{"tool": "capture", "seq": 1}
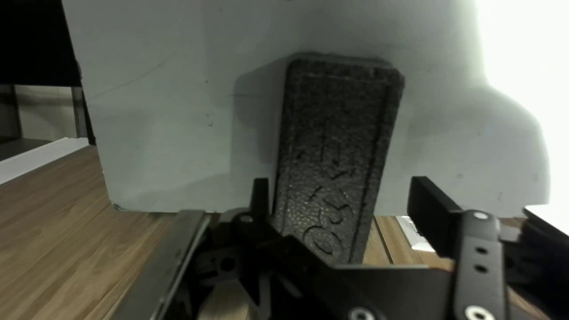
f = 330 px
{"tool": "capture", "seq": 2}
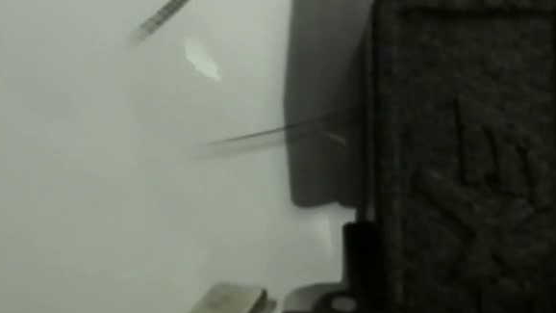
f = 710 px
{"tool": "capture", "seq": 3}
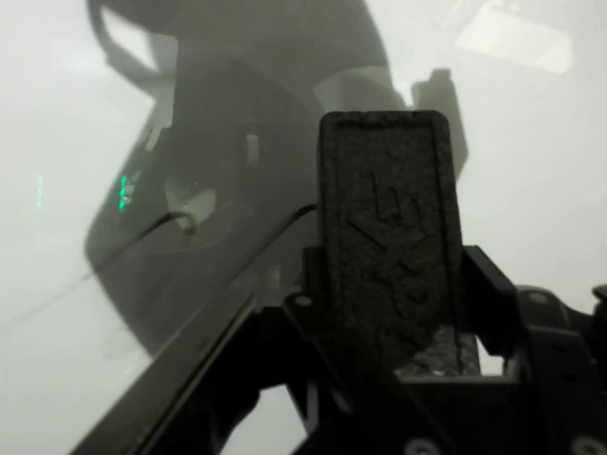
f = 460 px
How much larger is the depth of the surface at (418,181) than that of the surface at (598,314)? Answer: Around 4.4 centimetres
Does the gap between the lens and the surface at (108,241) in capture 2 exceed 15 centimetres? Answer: Yes
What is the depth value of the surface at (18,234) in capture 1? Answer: Around 64.3 centimetres
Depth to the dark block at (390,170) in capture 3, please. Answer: Around 16.3 centimetres
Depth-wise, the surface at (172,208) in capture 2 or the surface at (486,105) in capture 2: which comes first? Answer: The surface at (486,105) in capture 2
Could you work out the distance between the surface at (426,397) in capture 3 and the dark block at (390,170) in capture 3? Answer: Around 9.0 centimetres
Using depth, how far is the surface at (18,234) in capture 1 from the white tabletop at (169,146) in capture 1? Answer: Around 66.4 centimetres
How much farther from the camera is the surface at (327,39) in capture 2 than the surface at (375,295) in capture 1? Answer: 11.8 centimetres
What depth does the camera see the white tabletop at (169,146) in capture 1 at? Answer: Around 18.7 centimetres
